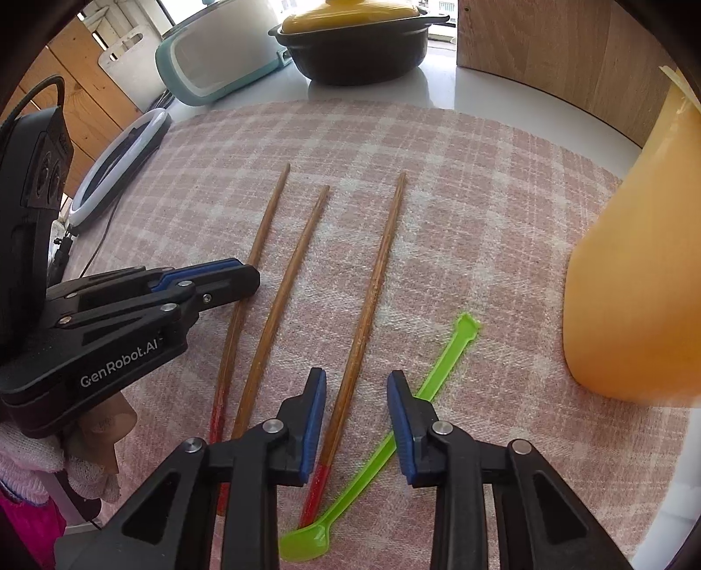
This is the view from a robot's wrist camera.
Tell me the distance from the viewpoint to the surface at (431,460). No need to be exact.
Roughly 0.07 metres.
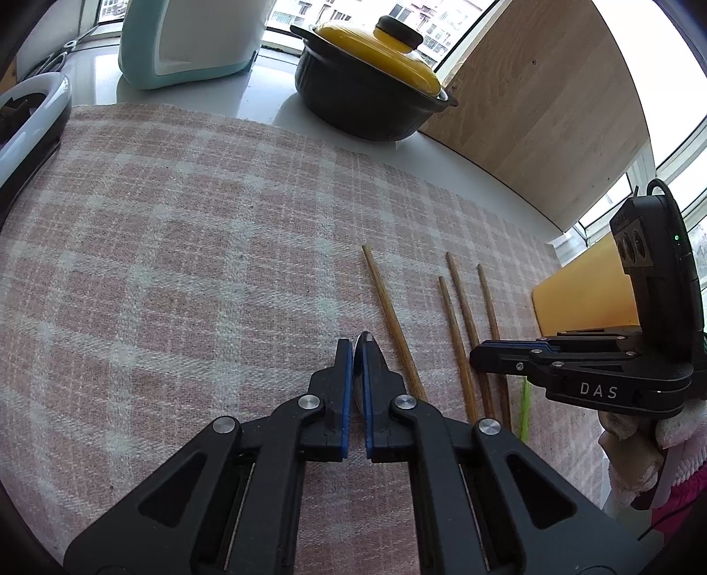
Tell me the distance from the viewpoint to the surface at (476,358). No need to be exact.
Roughly 0.17 metres.
